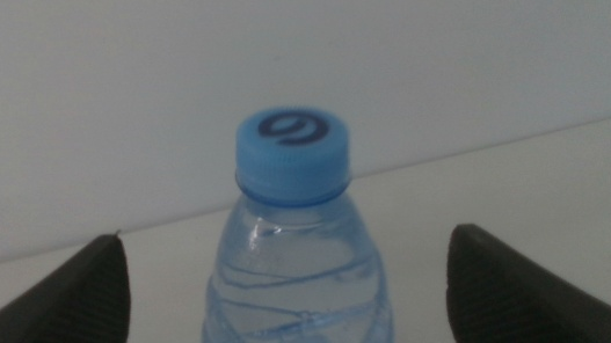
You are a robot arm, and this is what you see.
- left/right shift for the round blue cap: Right 0.014 metres.
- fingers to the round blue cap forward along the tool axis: 0.258 metres.
